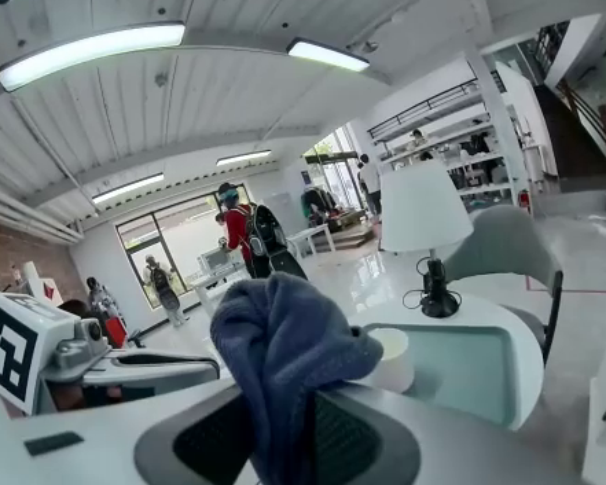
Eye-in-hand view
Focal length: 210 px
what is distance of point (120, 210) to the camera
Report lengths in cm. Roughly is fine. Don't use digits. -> three hundred forty centimetres
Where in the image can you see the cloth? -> (278, 337)
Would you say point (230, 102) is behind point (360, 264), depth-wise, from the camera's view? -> no
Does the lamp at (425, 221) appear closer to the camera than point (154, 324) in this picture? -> yes
